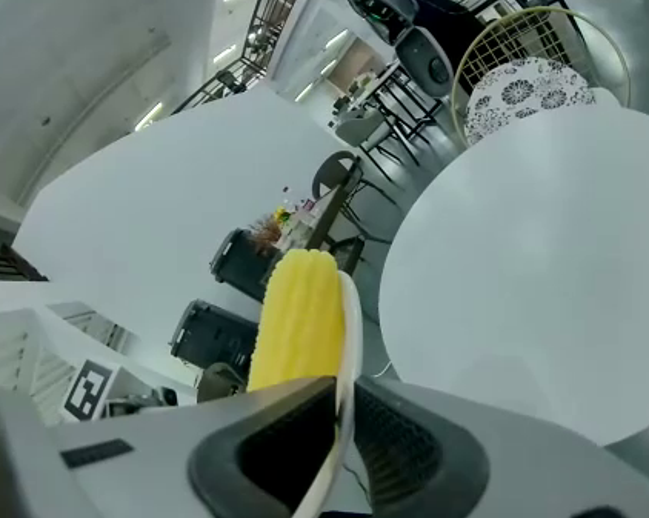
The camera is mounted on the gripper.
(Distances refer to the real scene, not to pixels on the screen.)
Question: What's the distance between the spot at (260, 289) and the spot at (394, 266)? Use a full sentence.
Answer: The straight-line distance between the spot at (260, 289) and the spot at (394, 266) is 2.142 metres.

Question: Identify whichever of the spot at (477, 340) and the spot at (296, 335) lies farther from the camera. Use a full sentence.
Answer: As for the spot at (477, 340) and the spot at (296, 335), the farther away is the spot at (477, 340).

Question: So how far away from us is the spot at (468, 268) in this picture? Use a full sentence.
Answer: The camera is separated from the spot at (468, 268) by 0.283 metres.

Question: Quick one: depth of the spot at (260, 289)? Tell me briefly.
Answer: The spot at (260, 289) is at a depth of 2.387 metres.

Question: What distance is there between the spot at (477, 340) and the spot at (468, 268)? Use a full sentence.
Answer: The 3D distance between the spot at (477, 340) and the spot at (468, 268) comes to 0.106 metres.

